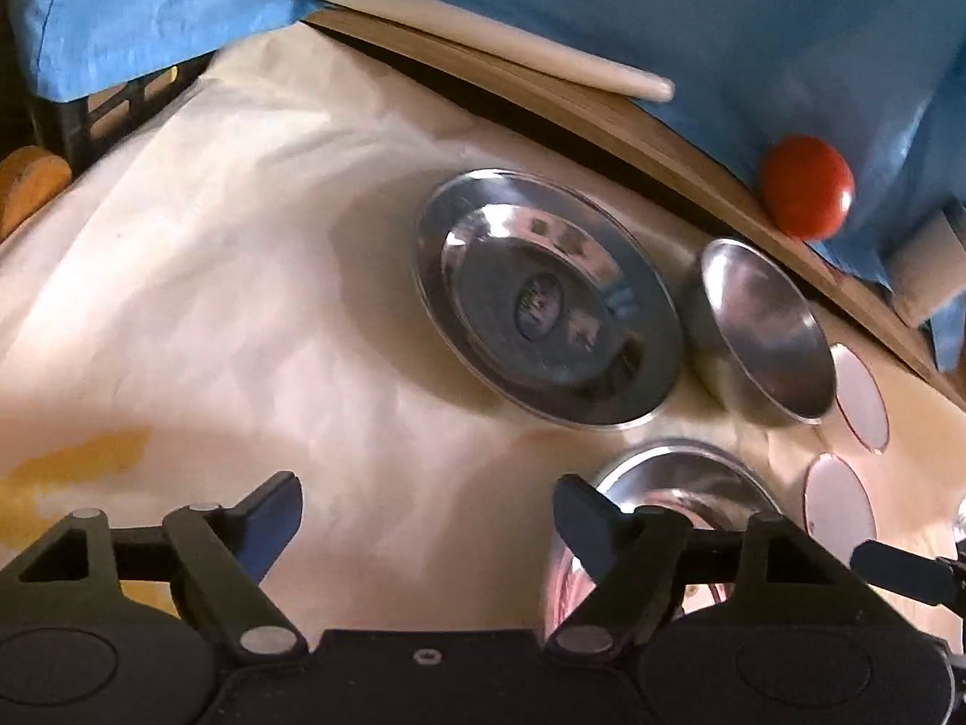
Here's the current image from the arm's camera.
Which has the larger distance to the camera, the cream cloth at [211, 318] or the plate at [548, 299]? The plate is further away.
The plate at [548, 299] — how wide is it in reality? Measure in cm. Maybe 15.7cm.
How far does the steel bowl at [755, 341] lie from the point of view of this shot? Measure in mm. It's 298mm away.
